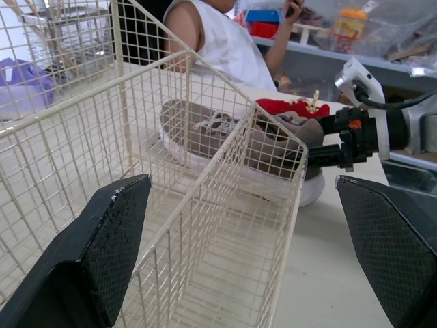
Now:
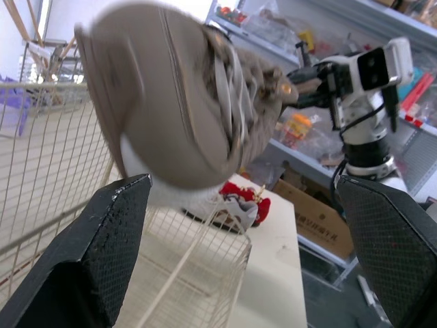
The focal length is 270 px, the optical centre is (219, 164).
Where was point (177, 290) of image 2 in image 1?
[234, 223]
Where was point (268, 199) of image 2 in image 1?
[325, 106]
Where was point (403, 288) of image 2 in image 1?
on the gripper
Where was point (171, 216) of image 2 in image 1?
hidden
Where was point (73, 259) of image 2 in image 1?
on the gripper
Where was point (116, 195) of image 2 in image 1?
on the gripper
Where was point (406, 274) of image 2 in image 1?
on the gripper
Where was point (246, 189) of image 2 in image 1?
[296, 101]
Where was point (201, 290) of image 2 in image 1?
[260, 218]
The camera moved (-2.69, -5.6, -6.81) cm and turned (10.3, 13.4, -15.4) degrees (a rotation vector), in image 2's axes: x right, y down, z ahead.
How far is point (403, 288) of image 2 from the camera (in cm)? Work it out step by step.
Match in image 1: it moves with the camera, so can't triangulate
Estimated depth ≈ 6.6 cm
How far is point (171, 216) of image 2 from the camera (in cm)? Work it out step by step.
Match in image 1: hidden, so can't triangulate
Estimated depth ≈ 50.7 cm
